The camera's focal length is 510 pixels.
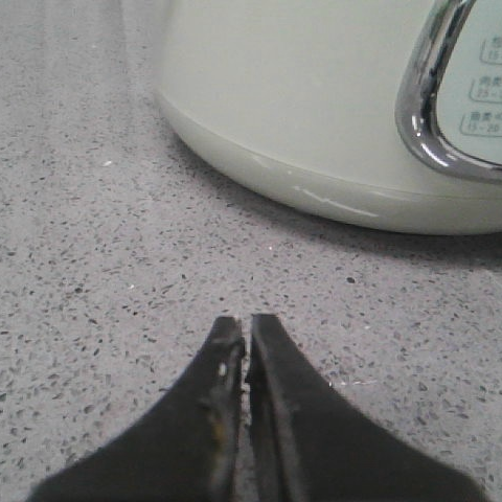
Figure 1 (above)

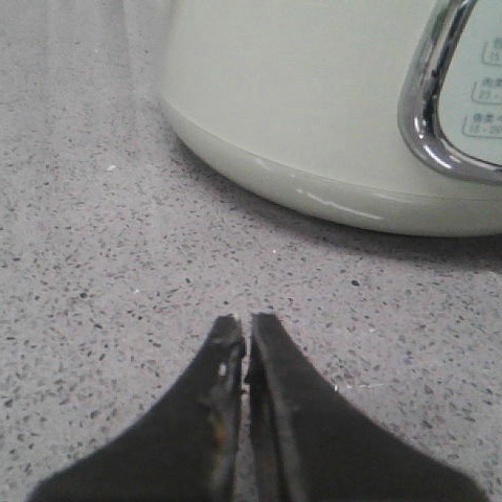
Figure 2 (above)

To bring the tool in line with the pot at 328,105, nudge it right.
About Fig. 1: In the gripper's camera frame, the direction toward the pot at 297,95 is up.
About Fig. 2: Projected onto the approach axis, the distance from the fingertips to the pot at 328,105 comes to 9.0 centimeters.
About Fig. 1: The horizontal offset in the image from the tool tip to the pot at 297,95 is 2.1 centimeters to the right.
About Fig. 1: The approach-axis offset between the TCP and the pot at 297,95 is 9.5 centimeters.
